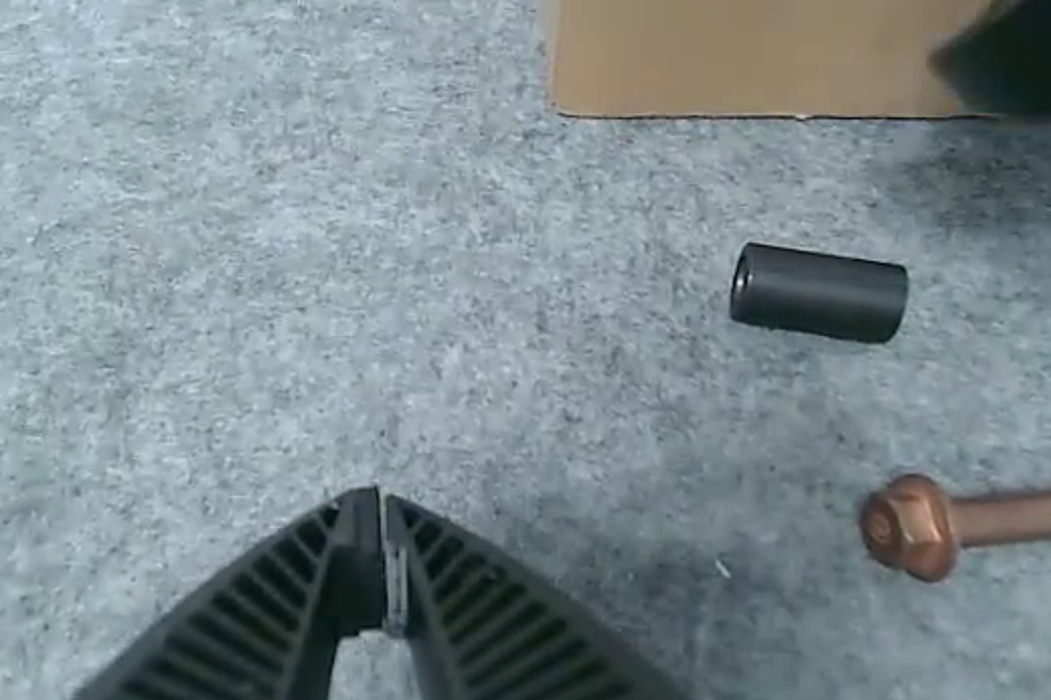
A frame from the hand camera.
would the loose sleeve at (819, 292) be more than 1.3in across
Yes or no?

no

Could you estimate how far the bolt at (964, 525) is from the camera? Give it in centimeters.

around 17.7cm

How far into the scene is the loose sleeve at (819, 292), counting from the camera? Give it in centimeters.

around 20.3cm

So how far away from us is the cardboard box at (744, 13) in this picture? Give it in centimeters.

around 22.5cm

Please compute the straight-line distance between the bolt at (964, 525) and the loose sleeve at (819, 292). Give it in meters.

around 0.056m

